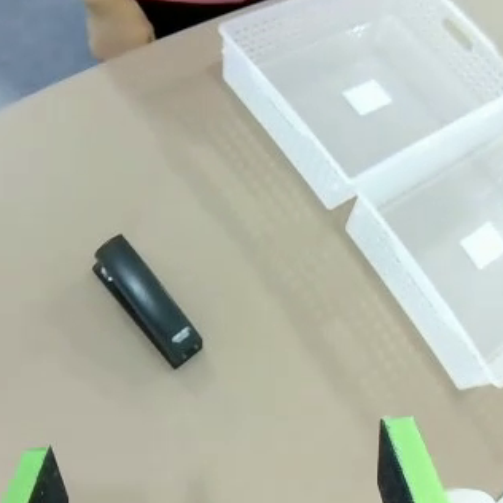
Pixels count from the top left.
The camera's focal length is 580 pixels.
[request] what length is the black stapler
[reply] 11.6 centimetres
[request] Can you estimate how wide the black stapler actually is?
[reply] 3.4 centimetres
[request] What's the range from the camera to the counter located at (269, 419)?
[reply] 47.9 centimetres
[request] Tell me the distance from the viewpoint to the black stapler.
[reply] 46.0 centimetres
